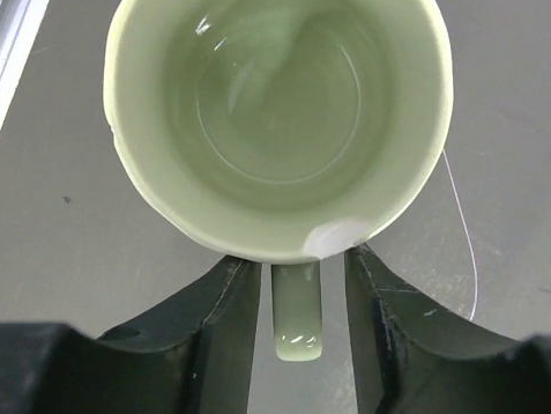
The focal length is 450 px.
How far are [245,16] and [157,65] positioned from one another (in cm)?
3.6

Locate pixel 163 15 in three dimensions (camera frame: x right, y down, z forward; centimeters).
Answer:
(-3.0, -5.2, 12.2)

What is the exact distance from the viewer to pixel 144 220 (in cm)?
20.7

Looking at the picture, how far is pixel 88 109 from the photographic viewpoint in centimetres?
19.8

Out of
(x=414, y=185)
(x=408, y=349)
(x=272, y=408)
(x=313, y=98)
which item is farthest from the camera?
(x=272, y=408)

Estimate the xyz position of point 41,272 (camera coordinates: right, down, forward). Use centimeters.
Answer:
(-10.7, 3.0, 21.2)

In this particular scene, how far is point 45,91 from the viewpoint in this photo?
0.20 metres

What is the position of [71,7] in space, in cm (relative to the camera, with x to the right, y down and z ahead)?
(-8.6, -8.4, 19.0)

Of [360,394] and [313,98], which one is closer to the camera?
[360,394]

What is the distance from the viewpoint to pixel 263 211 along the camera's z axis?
14.1 cm

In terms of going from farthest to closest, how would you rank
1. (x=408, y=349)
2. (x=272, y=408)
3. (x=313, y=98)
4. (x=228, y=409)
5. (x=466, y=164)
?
1. (x=272, y=408)
2. (x=466, y=164)
3. (x=313, y=98)
4. (x=228, y=409)
5. (x=408, y=349)

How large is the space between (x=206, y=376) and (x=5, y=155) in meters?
0.17

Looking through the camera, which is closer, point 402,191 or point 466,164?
point 402,191

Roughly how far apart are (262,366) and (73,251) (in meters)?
0.10

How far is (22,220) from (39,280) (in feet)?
0.09

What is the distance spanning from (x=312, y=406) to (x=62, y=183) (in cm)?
15.8

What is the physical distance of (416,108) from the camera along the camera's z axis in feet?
0.40

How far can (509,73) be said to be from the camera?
19.3 centimetres

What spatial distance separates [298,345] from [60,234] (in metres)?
0.13

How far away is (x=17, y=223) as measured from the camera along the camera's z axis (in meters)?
0.21

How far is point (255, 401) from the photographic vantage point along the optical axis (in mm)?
224

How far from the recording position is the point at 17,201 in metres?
0.21
